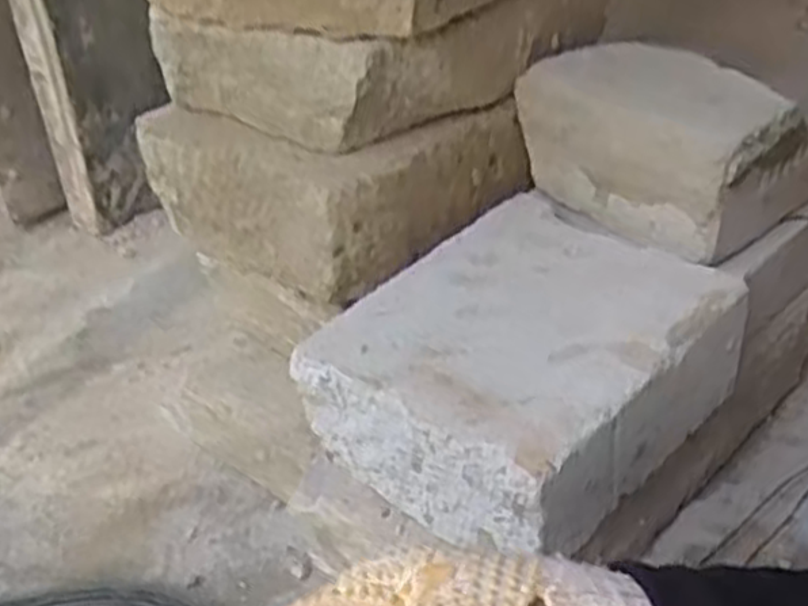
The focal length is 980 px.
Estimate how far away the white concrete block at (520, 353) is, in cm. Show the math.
Edges: (290, 374), (738, 374)
Physical span ≈ 30.5 cm
Span in the image = 738 - 290 = 448 px
Depth = focal length * physical span / span in the image = 980 * 30.5 / 448 = 66.7 cm
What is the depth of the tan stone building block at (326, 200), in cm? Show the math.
Edges: (149, 185), (528, 178)
Physical span ≈ 29.4 cm
Span in the image = sqrt((528 - 149)^2 + (185 - 178)^2) = 379 px
Depth = focal length * physical span / span in the image = 980 * 29.4 / 379 = 76.0 cm
